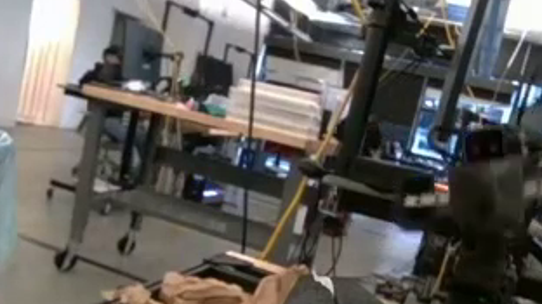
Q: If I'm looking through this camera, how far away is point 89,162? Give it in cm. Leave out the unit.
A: 337
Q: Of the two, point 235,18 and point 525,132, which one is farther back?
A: point 235,18
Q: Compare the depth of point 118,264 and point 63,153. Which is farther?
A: point 63,153
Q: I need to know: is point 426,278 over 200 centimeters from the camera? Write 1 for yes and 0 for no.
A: 0
